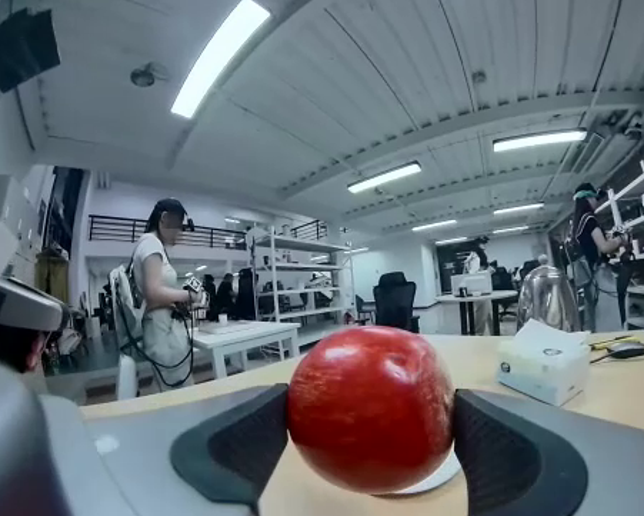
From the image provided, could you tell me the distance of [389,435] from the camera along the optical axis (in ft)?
0.180

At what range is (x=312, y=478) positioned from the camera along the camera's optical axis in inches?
6.62

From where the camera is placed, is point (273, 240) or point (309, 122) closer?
point (309, 122)

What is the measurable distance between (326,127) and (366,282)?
419.9 centimetres

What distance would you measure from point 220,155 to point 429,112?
105.92 inches

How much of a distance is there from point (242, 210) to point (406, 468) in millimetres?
8459

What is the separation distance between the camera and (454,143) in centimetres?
249.7

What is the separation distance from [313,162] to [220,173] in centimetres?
146.1

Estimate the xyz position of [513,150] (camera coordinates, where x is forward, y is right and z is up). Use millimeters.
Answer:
(2336, 2769, 1766)

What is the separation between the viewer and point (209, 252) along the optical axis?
27.585 feet

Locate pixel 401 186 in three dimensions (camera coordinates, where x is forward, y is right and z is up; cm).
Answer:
(389.6, 148.5, 141.3)

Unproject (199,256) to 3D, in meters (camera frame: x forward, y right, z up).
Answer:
(8.077, -4.698, 0.130)

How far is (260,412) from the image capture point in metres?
0.070

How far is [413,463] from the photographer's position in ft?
0.169

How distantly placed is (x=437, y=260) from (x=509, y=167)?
2758 mm

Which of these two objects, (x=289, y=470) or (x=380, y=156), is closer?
(x=289, y=470)

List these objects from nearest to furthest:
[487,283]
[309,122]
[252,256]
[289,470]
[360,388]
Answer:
[360,388] < [289,470] < [487,283] < [309,122] < [252,256]

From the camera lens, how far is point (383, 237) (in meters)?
5.568

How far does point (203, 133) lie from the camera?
2408 mm

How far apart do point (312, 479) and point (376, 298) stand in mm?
2258

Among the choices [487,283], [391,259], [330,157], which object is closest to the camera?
[487,283]

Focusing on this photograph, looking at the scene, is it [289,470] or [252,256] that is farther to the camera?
[252,256]

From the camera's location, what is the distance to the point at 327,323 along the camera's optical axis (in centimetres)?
461.4
